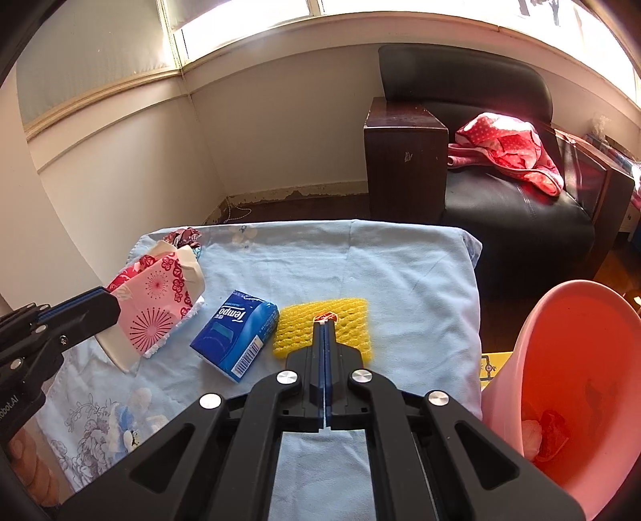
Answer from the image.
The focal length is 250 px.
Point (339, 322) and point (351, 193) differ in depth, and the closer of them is point (339, 322).
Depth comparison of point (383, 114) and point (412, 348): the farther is point (383, 114).
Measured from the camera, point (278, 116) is 1044 mm away.
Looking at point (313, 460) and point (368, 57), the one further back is point (368, 57).
